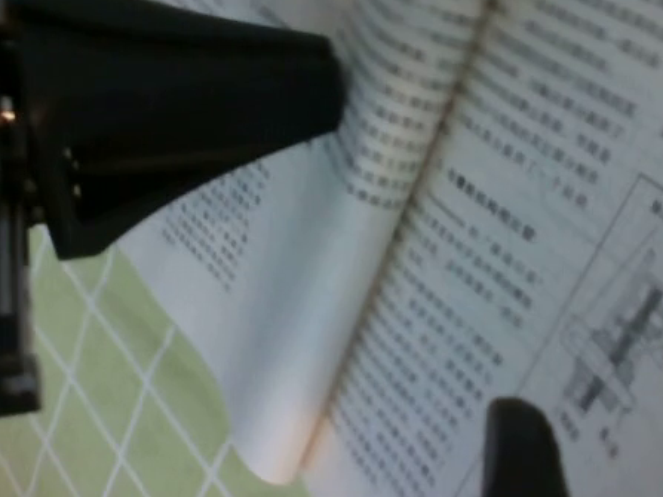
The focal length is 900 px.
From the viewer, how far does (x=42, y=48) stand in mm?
198

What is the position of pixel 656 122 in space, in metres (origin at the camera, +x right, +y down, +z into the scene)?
(0.070, -0.027, 0.192)

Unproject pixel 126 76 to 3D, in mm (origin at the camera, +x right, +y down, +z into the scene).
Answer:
(-46, -39, 204)

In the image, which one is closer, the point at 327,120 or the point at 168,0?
the point at 327,120

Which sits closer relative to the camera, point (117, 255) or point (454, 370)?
point (454, 370)

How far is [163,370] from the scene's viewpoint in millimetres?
352

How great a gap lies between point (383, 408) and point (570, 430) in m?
0.059

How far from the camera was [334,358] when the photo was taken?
25.8 cm

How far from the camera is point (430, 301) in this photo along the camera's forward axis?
0.239m

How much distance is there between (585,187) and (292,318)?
0.093m

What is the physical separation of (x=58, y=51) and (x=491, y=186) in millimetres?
106

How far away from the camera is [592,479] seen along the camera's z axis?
0.681 feet

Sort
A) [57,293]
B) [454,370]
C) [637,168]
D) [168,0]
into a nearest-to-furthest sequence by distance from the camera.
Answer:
[637,168]
[454,370]
[168,0]
[57,293]

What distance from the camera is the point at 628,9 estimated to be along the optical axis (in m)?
0.196

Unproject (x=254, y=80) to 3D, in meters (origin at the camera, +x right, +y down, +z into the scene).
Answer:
(-0.019, -0.041, 0.218)

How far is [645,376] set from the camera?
0.197m

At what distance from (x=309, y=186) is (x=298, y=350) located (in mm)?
47

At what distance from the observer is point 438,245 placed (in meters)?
0.237

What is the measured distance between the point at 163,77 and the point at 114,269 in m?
0.181

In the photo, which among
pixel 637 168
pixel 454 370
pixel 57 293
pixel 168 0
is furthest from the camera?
pixel 57 293

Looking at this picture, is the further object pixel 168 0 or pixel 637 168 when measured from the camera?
pixel 168 0

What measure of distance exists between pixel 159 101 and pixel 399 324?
89mm

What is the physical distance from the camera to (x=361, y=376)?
0.259m
